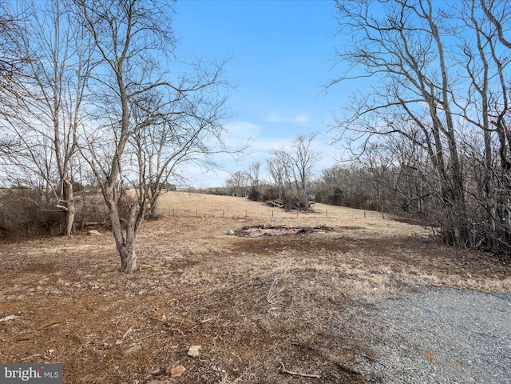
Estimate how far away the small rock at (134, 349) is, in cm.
264.5
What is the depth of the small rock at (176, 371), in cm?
225.7
